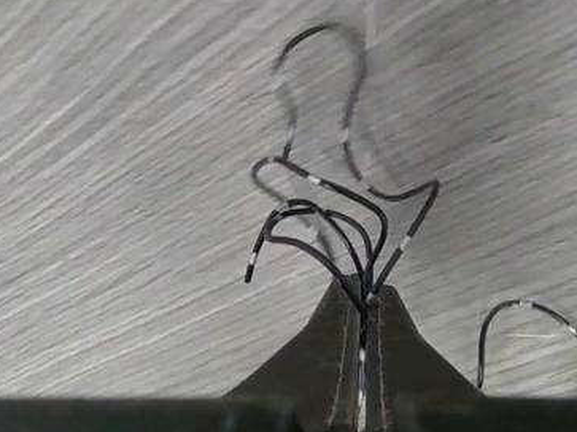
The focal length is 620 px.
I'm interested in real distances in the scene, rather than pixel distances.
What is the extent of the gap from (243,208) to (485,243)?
6.7 centimetres

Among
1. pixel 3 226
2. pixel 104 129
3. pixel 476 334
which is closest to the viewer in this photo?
pixel 476 334

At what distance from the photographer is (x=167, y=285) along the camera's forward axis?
20.0 centimetres

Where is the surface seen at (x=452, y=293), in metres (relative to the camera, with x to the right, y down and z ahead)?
(0.043, 0.020, 0.160)

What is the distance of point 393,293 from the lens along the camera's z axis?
13.1 cm

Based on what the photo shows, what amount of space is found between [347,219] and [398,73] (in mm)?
41

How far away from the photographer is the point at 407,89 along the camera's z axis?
0.478 ft

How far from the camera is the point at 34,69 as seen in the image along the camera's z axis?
189 millimetres

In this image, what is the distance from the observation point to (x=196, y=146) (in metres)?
0.18

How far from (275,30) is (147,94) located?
4.3 cm

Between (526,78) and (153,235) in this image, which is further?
(153,235)

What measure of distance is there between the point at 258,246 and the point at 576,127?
91 mm

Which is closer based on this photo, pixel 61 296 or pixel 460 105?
pixel 460 105

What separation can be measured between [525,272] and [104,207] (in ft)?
0.41

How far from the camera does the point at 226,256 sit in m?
0.19

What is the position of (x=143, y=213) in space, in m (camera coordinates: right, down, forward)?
(-0.042, -0.001, 0.193)

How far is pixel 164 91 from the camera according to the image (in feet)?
0.57

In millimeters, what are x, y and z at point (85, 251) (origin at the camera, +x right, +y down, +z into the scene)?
(-64, 11, 209)

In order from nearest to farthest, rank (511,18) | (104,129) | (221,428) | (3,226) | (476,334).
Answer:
(221,428) < (511,18) < (476,334) < (104,129) < (3,226)

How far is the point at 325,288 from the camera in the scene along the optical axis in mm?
176

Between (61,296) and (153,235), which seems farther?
(61,296)

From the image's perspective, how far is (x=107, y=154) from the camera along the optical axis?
0.19 meters

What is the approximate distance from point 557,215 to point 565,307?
25mm
